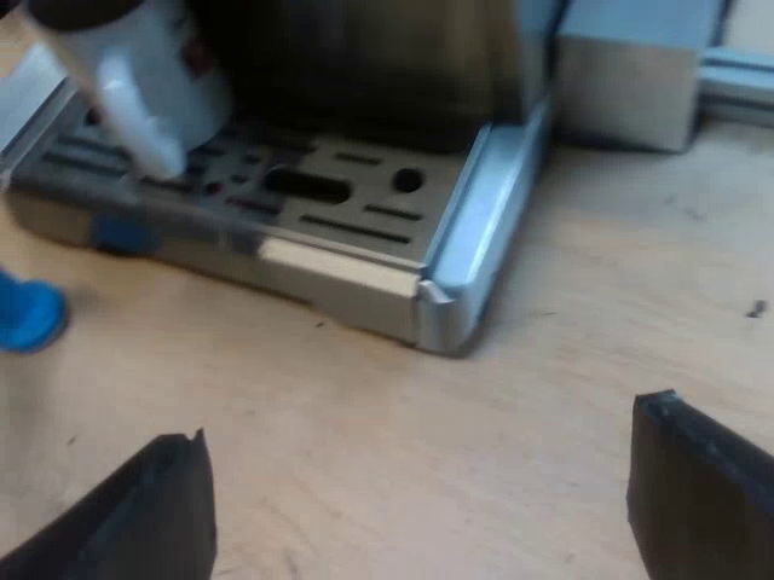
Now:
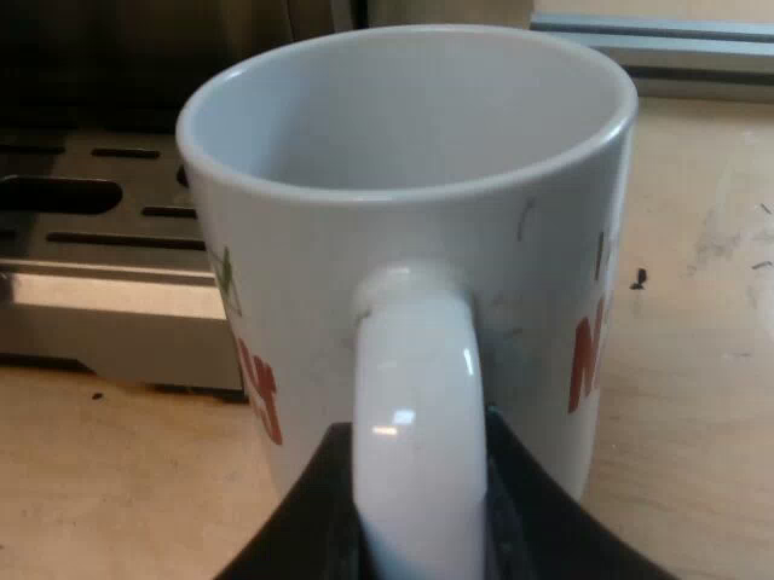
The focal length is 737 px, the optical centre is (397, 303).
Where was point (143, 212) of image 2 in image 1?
[366, 207]
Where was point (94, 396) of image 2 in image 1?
[318, 325]
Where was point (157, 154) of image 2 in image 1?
[380, 161]
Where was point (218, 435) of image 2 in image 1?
[396, 368]
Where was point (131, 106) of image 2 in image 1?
[364, 116]
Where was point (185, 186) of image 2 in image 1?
[398, 190]
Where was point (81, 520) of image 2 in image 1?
[304, 408]
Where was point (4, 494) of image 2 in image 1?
[258, 382]
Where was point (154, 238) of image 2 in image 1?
[369, 228]
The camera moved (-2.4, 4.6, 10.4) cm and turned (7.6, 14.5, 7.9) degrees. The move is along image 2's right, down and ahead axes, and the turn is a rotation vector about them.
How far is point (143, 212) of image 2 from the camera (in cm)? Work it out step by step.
Same point in image 1: (366, 207)
Lens distortion: small
Without the rotation = (366, 207) rotated by (-7.6, -14.5, -7.9) degrees = (168, 322)
Parallax in y = 322 − 212 = 110 px
Pixels from centre = 322 − 303 = 19 px
Depth = (focal length × move down − pixels from centre × move ahead) / parallax = (737 × 4.6 − 19 × 10.4) / 110 = (3390.2 − 197.6) / 110 = 3192.6 / 110 = 29.0 cm
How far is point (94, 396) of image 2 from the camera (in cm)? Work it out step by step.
Same point in image 1: (318, 325)
Lens distortion: small
Without the rotation = (318, 325) rotated by (-7.6, -14.5, -7.9) degrees = (129, 454)
Parallax in y = 454 − 396 = 58 px
Pixels from centre = 454 − 303 = 151 px
Depth = (focal length × move down − pixels from centre × move ahead) / parallax = (737 × 4.6 − 151 × 10.4) / 58 = (3390.2 − 1570.4) / 58 = 1819.8 / 58 = 31.4 cm
